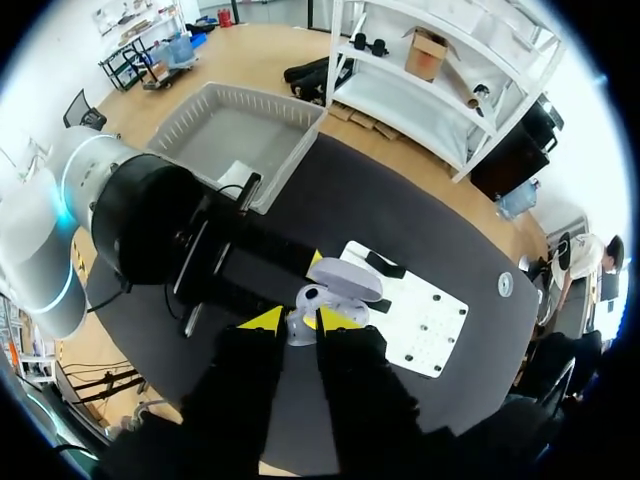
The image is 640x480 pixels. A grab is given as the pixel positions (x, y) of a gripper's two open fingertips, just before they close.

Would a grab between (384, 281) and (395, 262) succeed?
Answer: Yes

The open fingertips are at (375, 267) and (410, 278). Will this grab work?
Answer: No

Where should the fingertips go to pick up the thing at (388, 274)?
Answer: [[376, 278], [386, 256]]

